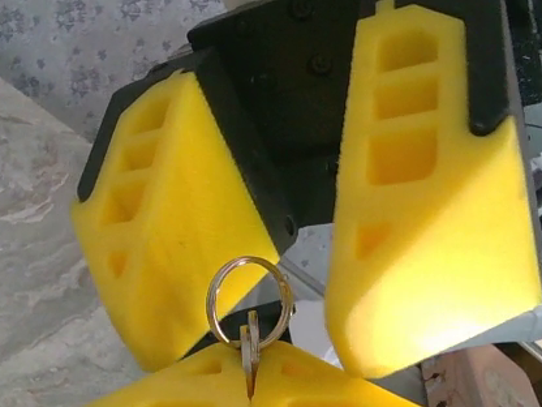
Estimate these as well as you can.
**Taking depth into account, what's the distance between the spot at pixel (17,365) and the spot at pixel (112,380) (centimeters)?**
8.5 centimeters

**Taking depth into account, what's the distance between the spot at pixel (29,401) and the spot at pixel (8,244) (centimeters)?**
14.4 centimeters

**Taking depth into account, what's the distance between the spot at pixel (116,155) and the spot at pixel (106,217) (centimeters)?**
1.4 centimeters

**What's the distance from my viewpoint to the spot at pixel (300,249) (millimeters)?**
738 millimeters

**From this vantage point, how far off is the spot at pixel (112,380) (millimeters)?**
450 millimeters

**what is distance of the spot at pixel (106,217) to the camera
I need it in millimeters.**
96 millimeters

